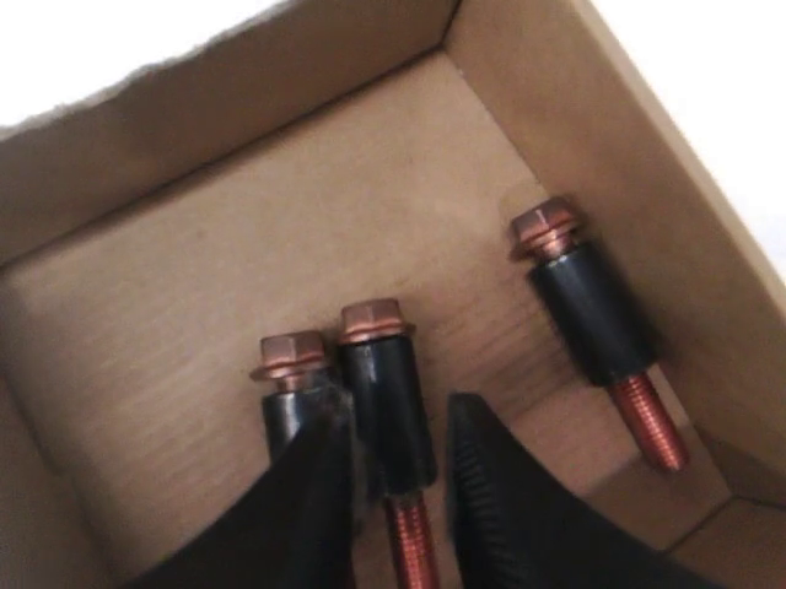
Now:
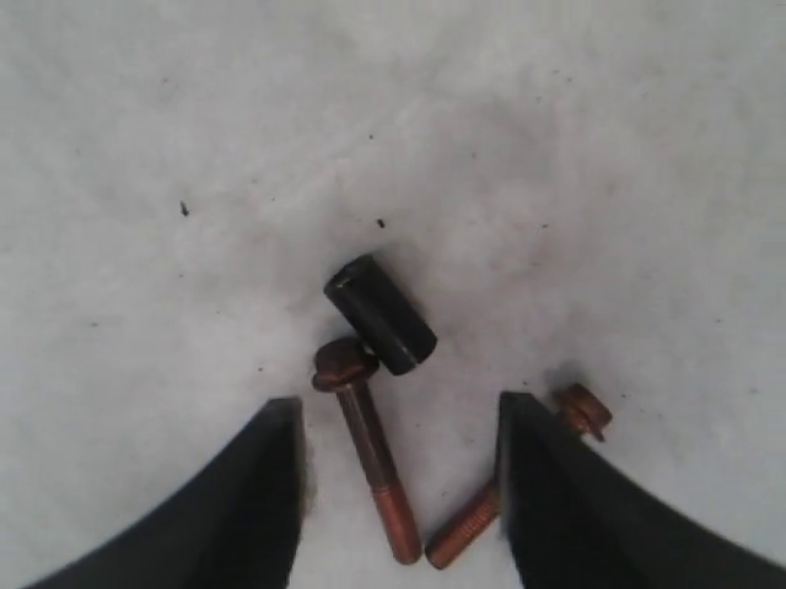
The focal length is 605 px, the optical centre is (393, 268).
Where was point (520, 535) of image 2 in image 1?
on the gripper
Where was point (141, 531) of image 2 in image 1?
on the gripper
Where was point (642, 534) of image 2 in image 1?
on the gripper
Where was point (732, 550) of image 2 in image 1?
on the gripper
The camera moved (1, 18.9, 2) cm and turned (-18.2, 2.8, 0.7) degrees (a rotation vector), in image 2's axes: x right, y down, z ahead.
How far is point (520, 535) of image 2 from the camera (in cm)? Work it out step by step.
Match in image 1: it moves with the camera, so can't triangulate
Depth by eye ≈ 10.2 cm
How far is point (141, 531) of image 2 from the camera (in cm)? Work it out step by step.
Match in image 1: it moves with the camera, so can't triangulate
Depth by eye ≈ 7.3 cm
